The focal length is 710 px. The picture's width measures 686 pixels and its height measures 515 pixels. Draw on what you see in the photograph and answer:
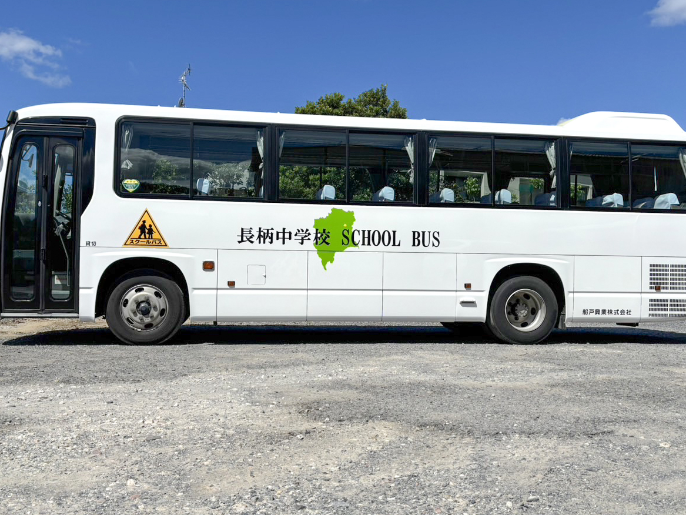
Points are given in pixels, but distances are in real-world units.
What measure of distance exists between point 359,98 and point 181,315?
2656cm

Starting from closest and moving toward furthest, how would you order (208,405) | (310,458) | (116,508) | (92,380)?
(116,508) < (310,458) < (208,405) < (92,380)

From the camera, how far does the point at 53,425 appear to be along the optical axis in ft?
16.0

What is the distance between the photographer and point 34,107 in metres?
9.70

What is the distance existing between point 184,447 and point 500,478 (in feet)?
6.35

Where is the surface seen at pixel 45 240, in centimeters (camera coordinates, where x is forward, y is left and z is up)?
(949, 401, 23)

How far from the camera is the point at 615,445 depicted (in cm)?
464

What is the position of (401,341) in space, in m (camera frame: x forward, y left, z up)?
(10.71, -0.89, -1.27)

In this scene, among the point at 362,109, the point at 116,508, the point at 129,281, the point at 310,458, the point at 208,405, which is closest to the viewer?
the point at 116,508

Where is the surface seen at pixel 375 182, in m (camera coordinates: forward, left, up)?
(10.19, -0.46, 1.08)

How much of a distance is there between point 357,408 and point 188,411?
4.30ft

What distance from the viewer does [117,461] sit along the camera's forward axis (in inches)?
163

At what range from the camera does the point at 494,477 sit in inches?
156

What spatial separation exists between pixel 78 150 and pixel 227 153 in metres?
2.01

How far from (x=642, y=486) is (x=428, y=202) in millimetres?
6736

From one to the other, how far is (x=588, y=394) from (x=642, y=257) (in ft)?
16.1

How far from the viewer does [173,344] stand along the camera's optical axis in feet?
32.3

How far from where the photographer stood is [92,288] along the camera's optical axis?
372 inches

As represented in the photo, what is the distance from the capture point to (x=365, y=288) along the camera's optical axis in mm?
10061

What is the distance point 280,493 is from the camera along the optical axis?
3.65 m

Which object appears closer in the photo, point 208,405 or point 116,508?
point 116,508

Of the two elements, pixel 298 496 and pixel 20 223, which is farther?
pixel 20 223
